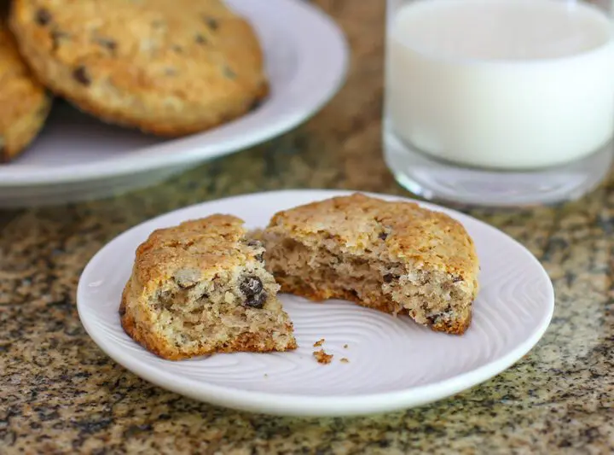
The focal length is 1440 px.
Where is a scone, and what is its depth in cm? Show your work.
Location: (376, 259)
Opposite edges: (263, 233), (477, 281)
Apparent size = sqrt((477 - 263)^2 + (281 - 233)^2) = 219 px
True size ≈ 7.8 cm
Distance from the camera = focal length * true size / apparent size = 1440 * 7.8 / 219 = 51.3 cm
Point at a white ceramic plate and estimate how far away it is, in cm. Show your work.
Location: (363, 330)
Opposite edges: (83, 323), (544, 330)
Apparent size = sqrt((544 - 83)^2 + (330 - 323)^2) = 461 px
True size ≈ 15.4 cm
Distance from the camera = focal length * true size / apparent size = 1440 * 15.4 / 461 = 48.1 cm
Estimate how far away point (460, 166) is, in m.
0.61
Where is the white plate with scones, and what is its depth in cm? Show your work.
Location: (329, 337)
Opposite edges: (77, 300), (551, 303)
Apparent size = sqrt((551 - 77)^2 + (303 - 300)^2) = 474 px
True size ≈ 16.3 cm
Distance from the camera = focal length * true size / apparent size = 1440 * 16.3 / 474 = 49.5 cm
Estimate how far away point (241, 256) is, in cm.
49.3
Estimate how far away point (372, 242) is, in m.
0.51
